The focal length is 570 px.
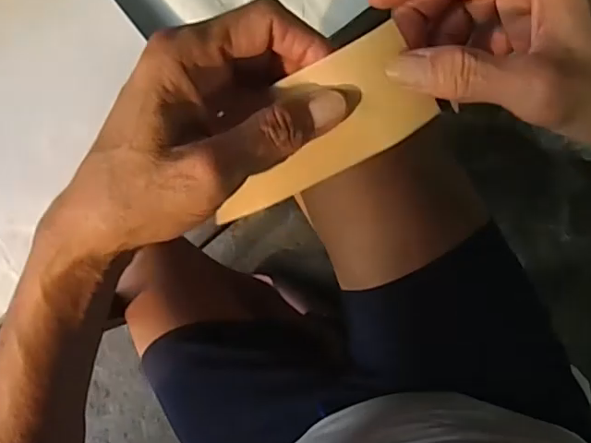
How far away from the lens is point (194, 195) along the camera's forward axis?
210mm

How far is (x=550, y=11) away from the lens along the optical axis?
0.192 metres

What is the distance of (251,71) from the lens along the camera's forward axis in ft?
0.784

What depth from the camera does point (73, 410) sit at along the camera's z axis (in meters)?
0.288

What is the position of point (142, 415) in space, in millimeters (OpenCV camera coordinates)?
(-322, 410, 1111)

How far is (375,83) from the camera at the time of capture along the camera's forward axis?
223mm

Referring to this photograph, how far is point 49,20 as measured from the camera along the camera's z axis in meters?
0.345

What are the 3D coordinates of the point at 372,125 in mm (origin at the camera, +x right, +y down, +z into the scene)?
(32, -40, 233)

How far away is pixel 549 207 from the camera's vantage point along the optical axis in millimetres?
1043

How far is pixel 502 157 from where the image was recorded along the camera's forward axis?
3.346ft

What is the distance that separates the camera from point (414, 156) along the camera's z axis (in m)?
0.383

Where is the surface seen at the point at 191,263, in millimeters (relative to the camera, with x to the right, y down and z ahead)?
(-132, 54, 714)
